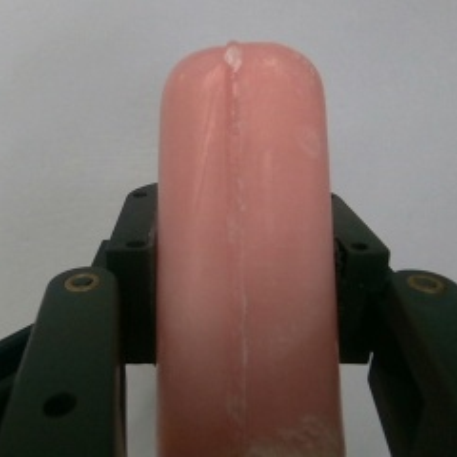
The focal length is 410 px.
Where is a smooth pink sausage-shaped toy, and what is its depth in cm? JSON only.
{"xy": [246, 357], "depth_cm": 7.1}
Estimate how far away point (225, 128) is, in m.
0.078
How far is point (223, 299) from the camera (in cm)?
7.3
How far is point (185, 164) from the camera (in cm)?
8.0
